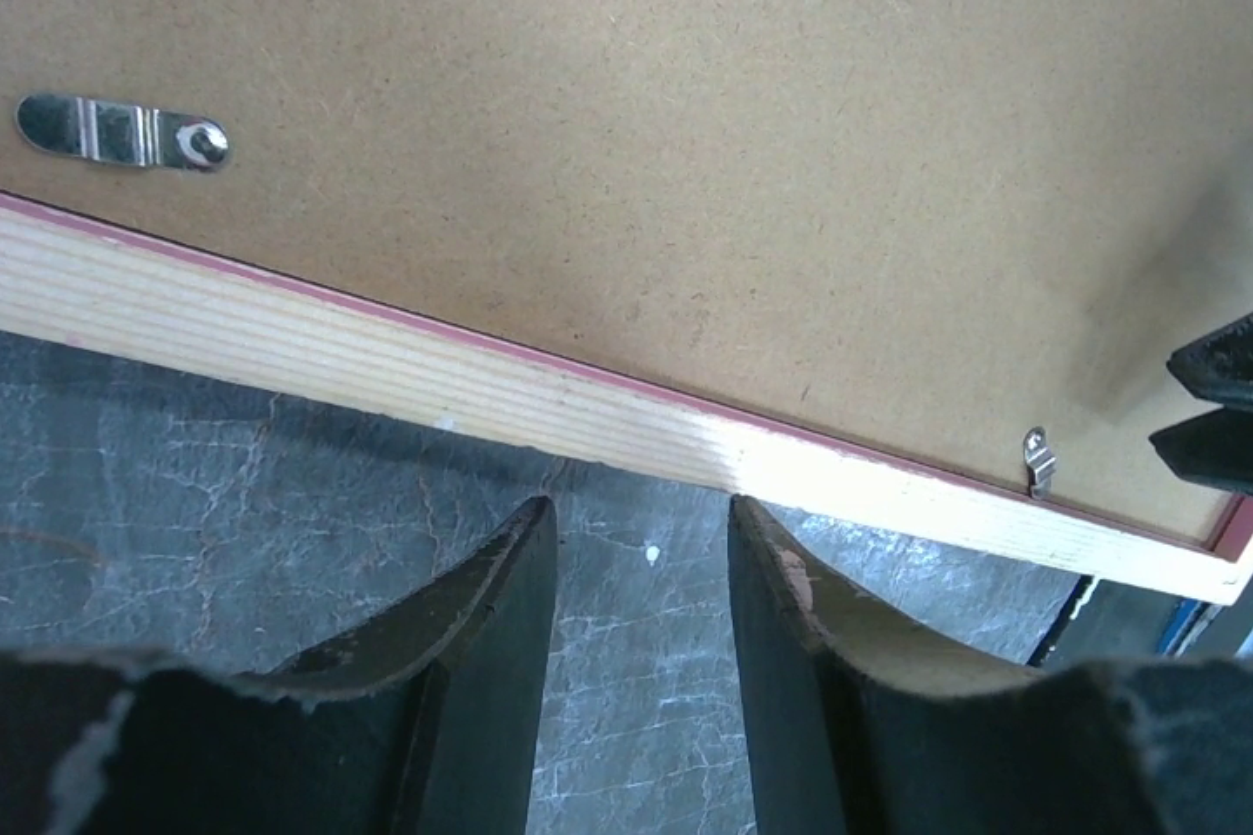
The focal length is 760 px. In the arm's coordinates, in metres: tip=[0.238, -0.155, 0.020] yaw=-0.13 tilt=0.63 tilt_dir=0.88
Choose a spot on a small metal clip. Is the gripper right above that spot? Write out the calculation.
Small metal clip: pixel (107, 131)
Spot straight below the gripper: (613, 483)
Offset right in the image ≈ -0.074 m
Offset up in the image ≈ 0.071 m
Image right, in the arm's axes = (cos(yaw), sin(yaw)) = (cos(-0.13), sin(-0.13)) = (0.992, -0.130)
Image up, in the arm's axes = (-sin(yaw), cos(yaw)) = (0.130, 0.992)
Move = offset right × image right + offset up × image up = -0.074 × (0.992, -0.130) + 0.071 × (0.130, 0.992) = (-0.064, 0.080) m
Goal = tip + move = (0.238, -0.155) + (-0.064, 0.080) = (0.174, -0.075) m
Distance to move = √((-0.064)² + 0.080²) = 0.102 m
Lined up (within 0.02 m)? 0.102 ≥ 0.02, so no
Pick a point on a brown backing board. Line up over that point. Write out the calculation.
Brown backing board: pixel (884, 218)
Spot straight below the gripper: (613, 483)
Offset right in the image ≈ 0.057 m
Offset up in the image ≈ 0.054 m
Image right, in the arm's axes = (cos(yaw), sin(yaw)) = (cos(-0.13), sin(-0.13)) = (0.992, -0.130)
Image up, in the arm's axes = (-sin(yaw), cos(yaw)) = (0.130, 0.992)
Move = offset right × image right + offset up × image up = 0.057 × (0.992, -0.130) + 0.054 × (0.130, 0.992) = (0.064, 0.046) m
Goal = tip + move = (0.238, -0.155) + (0.064, 0.046) = (0.302, -0.109) m
Distance to move = √(0.064² + 0.046²) = 0.079 m
Lined up already (within 0.02 m)? 0.079 ≥ 0.02, so no
